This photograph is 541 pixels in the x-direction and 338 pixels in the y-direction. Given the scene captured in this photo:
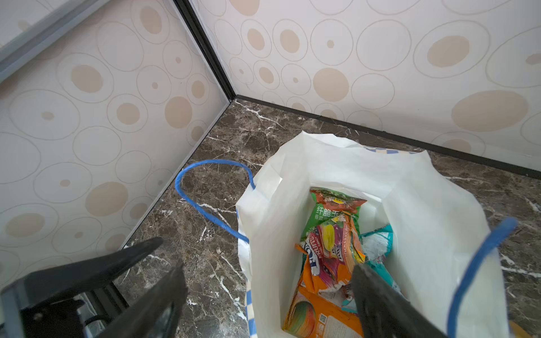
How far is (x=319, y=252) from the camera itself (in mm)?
387

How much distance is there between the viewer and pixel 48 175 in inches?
17.62

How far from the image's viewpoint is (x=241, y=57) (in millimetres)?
641

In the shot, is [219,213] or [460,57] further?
[219,213]

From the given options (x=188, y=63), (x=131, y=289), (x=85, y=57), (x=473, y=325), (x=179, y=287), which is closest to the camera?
(x=179, y=287)

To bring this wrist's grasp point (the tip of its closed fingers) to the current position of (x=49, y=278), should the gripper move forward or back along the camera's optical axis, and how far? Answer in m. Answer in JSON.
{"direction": "forward", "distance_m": 0.034}

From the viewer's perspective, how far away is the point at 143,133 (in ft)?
1.954

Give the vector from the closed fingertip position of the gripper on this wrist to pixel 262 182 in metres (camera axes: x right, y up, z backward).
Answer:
(-0.010, 0.031, -0.176)

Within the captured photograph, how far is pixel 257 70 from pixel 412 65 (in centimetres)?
43.5

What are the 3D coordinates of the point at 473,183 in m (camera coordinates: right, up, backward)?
(0.459, -0.032, -0.424)

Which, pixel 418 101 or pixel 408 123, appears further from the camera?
pixel 408 123

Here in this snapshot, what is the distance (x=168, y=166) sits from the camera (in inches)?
27.71

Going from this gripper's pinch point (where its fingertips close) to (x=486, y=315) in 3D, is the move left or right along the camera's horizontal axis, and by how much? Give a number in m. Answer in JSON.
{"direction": "right", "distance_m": 0.185}

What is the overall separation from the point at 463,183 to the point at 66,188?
0.961 m

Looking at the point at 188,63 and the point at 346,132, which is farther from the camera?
the point at 188,63

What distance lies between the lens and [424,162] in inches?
9.08

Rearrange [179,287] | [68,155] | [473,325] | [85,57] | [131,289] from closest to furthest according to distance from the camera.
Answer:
[179,287]
[473,325]
[85,57]
[68,155]
[131,289]

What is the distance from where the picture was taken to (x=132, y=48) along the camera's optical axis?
0.505m

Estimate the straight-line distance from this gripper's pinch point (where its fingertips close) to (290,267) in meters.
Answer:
0.358

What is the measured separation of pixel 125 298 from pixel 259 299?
1.660 ft

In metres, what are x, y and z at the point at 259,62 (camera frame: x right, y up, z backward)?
(-0.033, 0.319, -0.616)

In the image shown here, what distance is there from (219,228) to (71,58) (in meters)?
0.503

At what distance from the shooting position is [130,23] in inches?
19.13

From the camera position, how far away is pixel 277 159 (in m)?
0.273

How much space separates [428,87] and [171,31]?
0.700 metres

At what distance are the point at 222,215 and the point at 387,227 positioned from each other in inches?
16.13

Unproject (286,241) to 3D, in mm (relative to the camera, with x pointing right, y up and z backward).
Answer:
(36, -149, -408)
